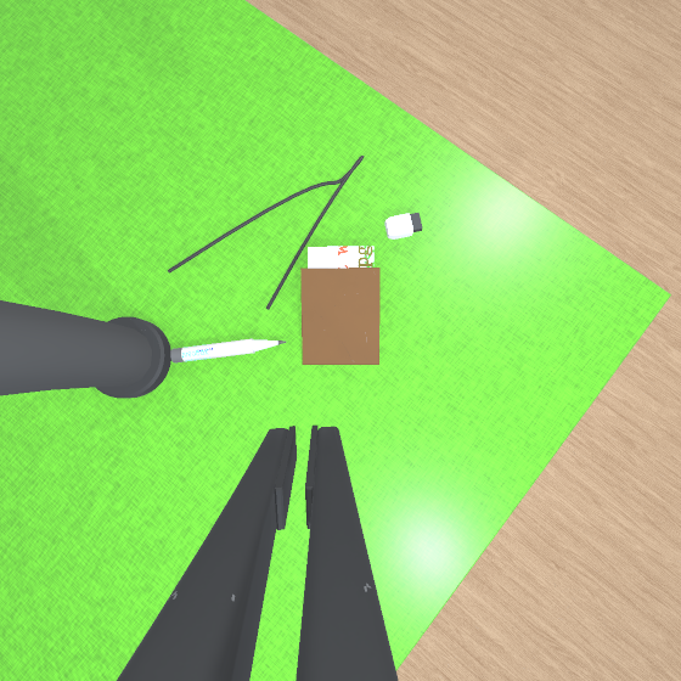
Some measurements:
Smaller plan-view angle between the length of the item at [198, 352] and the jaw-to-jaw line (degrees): 5
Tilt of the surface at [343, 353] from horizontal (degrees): 14
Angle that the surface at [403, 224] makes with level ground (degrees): 2
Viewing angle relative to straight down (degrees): 7
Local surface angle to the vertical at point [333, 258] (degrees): 90
